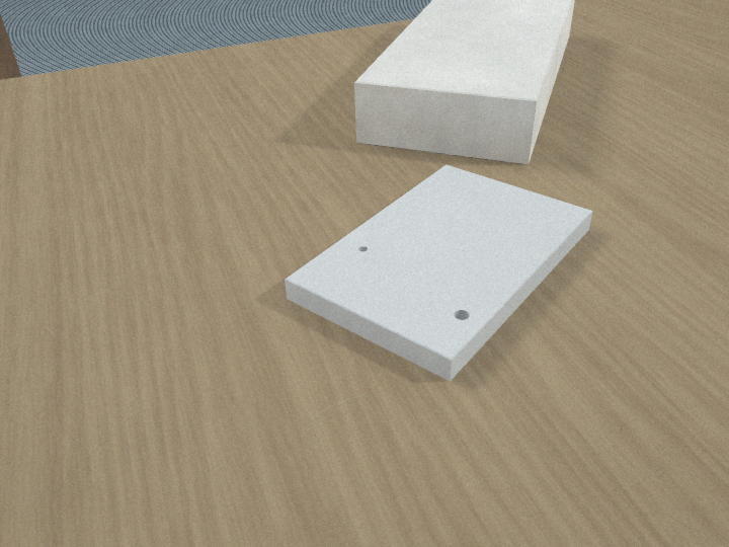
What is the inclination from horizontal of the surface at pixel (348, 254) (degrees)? 0
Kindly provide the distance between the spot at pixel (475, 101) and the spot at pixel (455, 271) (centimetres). 14
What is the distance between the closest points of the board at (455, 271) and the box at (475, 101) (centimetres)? 3
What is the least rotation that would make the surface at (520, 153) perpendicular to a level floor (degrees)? 0
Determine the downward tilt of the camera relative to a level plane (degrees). 37
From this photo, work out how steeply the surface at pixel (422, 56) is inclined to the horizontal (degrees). 0
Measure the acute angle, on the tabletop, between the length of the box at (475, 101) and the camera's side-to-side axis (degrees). 71
